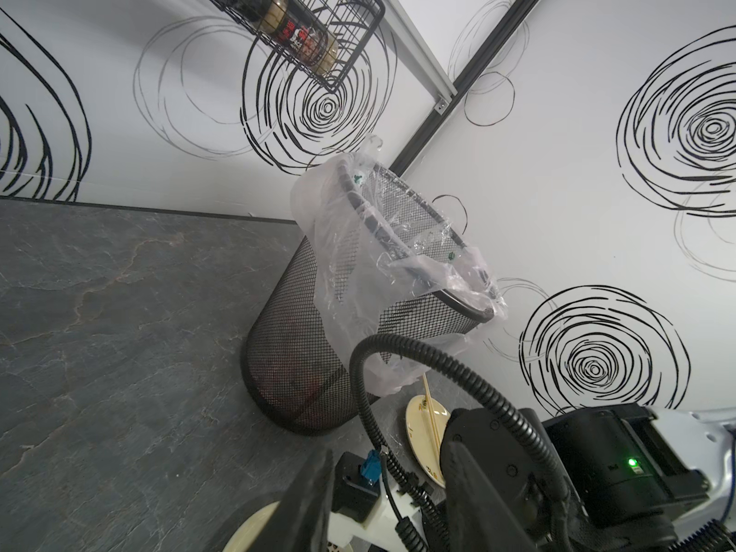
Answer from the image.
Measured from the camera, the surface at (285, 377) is 35.1cm away.
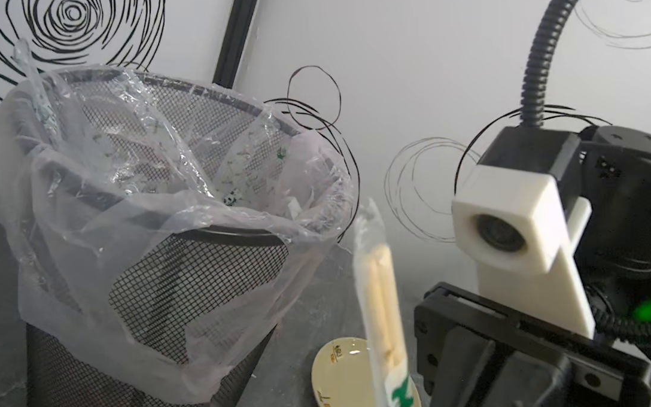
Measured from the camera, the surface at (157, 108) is 38.9cm away.
